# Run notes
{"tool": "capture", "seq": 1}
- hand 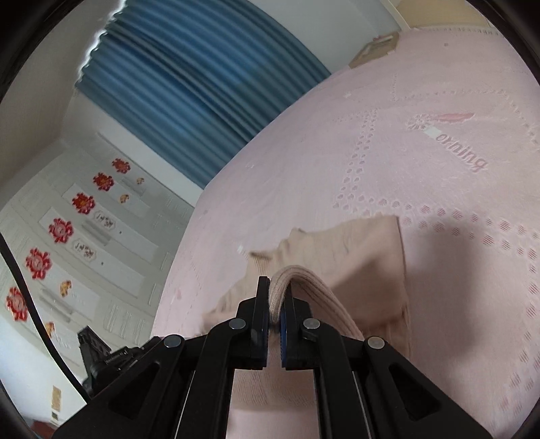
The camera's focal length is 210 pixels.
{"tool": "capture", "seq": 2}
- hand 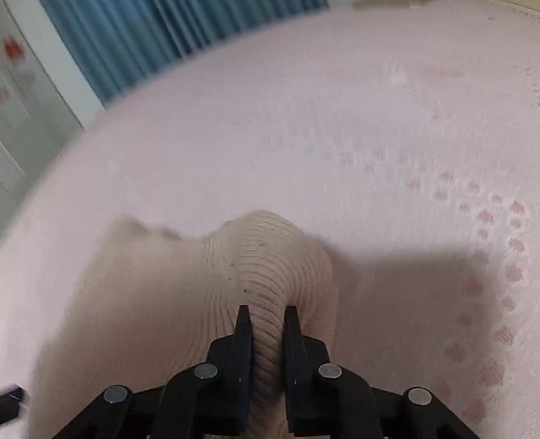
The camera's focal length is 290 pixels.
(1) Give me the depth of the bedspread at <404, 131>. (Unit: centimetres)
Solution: about 27cm
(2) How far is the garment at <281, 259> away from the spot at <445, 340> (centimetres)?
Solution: about 10cm
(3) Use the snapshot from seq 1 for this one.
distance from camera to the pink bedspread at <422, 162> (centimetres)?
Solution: about 28cm
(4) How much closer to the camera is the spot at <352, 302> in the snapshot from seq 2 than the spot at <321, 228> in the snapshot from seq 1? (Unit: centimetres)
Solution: 21cm
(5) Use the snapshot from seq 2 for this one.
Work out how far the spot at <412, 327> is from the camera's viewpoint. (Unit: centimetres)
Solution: about 14cm
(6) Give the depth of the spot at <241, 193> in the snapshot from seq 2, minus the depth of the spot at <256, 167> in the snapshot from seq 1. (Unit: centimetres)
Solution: -63cm
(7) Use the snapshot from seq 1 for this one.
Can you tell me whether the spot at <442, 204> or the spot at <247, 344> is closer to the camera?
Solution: the spot at <247, 344>
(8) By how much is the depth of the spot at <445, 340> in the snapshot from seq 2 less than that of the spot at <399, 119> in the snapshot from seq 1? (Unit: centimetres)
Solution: 25cm
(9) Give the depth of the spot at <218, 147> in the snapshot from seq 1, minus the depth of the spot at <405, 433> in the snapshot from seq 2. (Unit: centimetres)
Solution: 198cm
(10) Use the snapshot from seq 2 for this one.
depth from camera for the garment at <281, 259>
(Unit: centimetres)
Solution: about 15cm
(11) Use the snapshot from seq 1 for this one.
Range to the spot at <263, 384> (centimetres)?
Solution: about 25cm
